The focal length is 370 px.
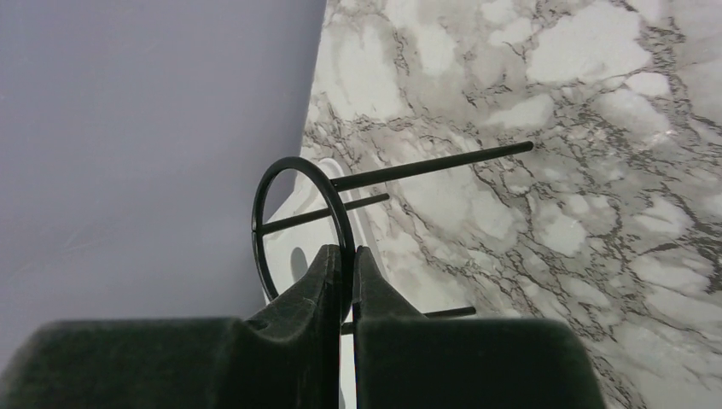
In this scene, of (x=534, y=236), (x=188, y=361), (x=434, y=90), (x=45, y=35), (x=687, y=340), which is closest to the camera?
(x=188, y=361)

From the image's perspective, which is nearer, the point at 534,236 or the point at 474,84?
the point at 534,236

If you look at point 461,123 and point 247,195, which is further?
point 247,195

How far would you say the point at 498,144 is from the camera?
22.8 cm

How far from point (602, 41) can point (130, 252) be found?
452 mm

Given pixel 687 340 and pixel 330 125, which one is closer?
pixel 687 340

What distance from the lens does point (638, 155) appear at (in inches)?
6.76

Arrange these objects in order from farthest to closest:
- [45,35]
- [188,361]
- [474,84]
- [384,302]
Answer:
1. [45,35]
2. [474,84]
3. [384,302]
4. [188,361]

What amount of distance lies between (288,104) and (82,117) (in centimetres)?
20.3

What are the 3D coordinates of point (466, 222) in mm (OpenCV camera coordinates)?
(71, 12, 248)

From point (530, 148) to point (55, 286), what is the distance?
0.45 meters

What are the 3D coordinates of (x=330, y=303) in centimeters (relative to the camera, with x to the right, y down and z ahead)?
(-0.7, 2.3, 8.7)

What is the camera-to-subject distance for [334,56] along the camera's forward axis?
0.36 m

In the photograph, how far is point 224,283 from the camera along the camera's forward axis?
1.592 feet

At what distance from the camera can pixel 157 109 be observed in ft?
1.21

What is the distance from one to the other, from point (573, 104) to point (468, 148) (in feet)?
0.22

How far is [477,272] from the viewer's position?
0.24 m

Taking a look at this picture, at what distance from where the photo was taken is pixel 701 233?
0.15 metres

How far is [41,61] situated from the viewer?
0.31m

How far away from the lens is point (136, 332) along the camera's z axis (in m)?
0.03

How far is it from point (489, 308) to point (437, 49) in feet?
0.59

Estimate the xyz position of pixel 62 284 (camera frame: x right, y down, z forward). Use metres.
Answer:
(-0.304, 0.082, 0.374)

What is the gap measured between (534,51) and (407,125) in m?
0.10
